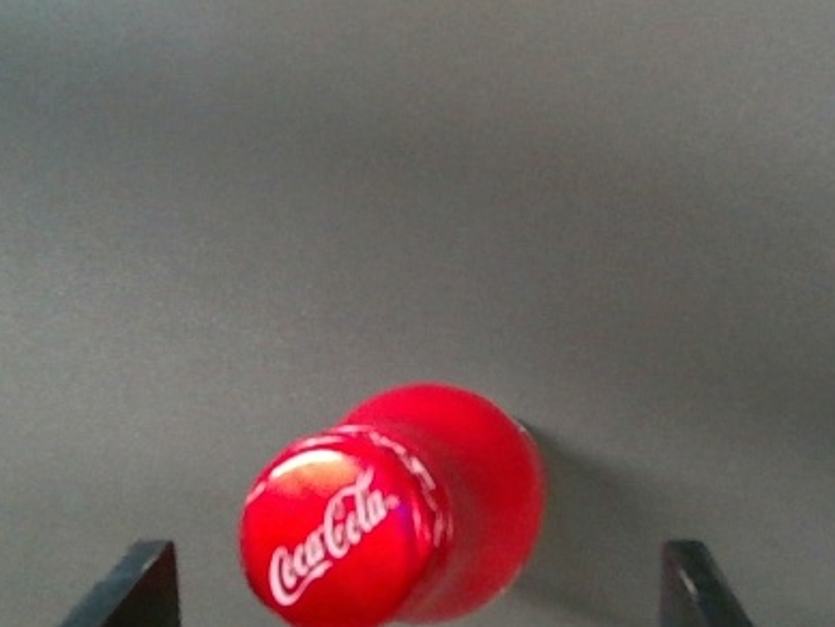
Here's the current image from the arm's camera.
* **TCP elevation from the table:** 0.133 meters
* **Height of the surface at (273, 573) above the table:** 0.182 meters
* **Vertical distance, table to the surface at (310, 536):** 0.183 meters
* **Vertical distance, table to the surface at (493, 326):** 0.000 meters
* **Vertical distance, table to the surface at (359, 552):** 0.182 meters
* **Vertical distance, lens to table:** 0.295 meters
